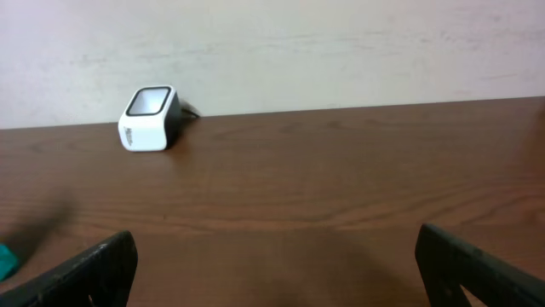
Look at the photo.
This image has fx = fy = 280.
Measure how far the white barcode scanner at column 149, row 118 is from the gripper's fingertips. The fingertips are 43.9 cm from the white barcode scanner at column 149, row 118.
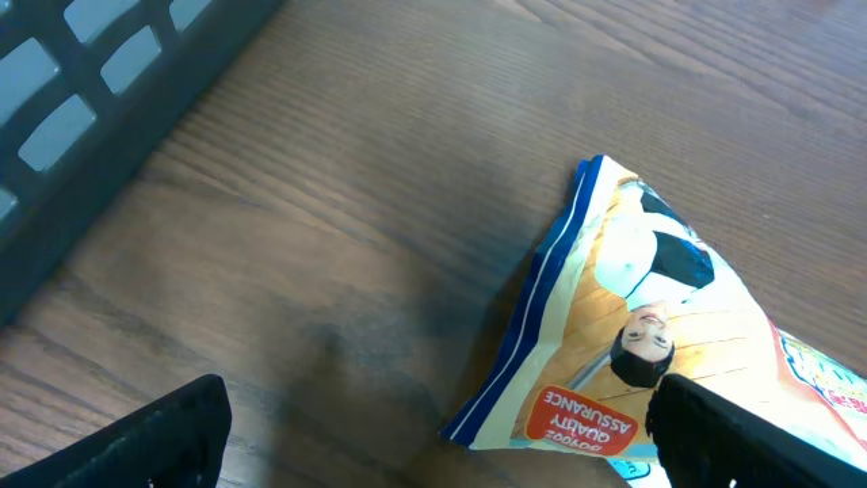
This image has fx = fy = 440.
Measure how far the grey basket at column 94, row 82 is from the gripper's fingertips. The fingertips are 15.7 cm from the grey basket at column 94, row 82.
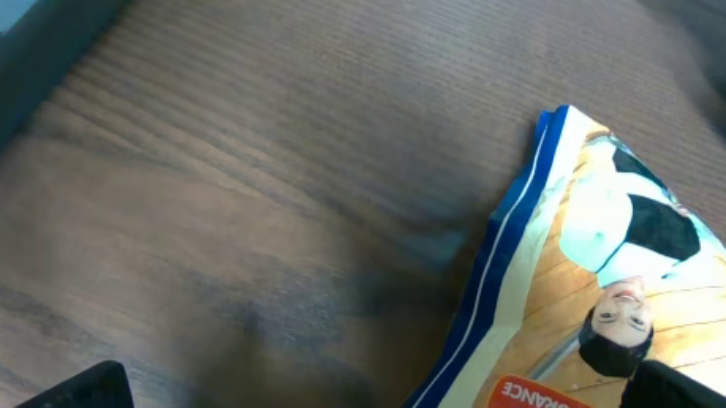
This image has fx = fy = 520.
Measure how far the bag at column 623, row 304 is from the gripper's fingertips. The fingertips are 7.6 cm from the bag at column 623, row 304.
